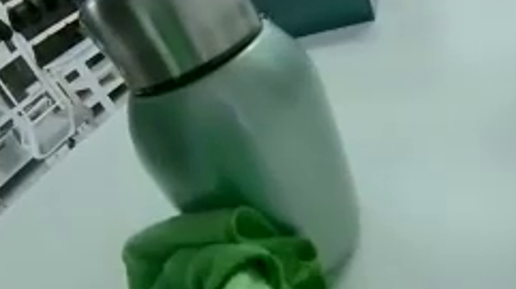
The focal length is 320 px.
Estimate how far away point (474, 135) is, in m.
0.16
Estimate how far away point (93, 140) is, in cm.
39.1
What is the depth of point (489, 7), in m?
0.26
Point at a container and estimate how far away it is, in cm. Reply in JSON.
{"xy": [236, 116], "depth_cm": 9.2}
